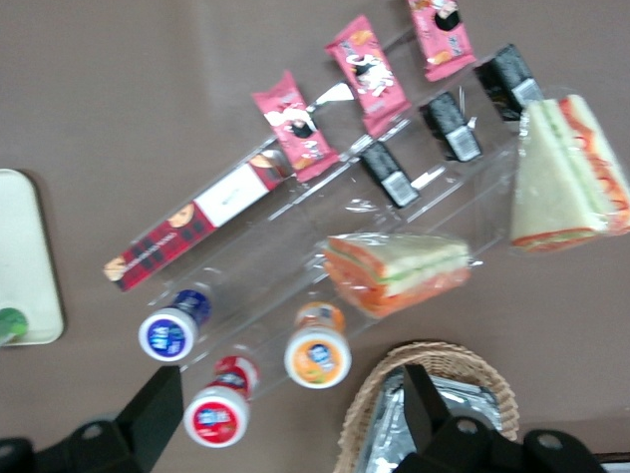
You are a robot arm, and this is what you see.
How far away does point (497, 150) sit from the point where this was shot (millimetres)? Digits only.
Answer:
514
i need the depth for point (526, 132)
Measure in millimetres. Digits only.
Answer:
355
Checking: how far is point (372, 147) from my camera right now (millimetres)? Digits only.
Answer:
384
